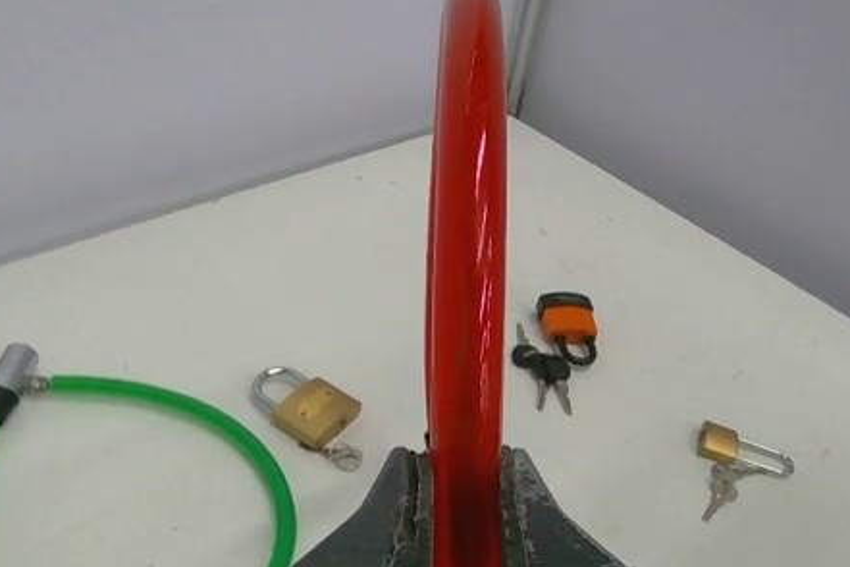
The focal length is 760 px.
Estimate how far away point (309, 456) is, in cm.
50.3
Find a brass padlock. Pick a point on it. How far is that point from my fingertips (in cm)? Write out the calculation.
Where the fingertips would meet: pixel (471, 465), depth ~ 14.9 cm
Brass padlock: pixel (318, 409), depth ~ 51.1 cm
Forward = object depth - fingertip depth = 51.1 - 14.9 = 36.2 cm
Right of the fingertips ~ -10.3 cm
Down from the fingertips ~ 0.6 cm
Distance = sqrt(forward**2 + right**2 + down**2) = sqrt(36.2**2 + (-10.3)**2 + 0.6**2) = 37.6 cm
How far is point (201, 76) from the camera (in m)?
0.647
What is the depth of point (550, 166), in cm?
84.9
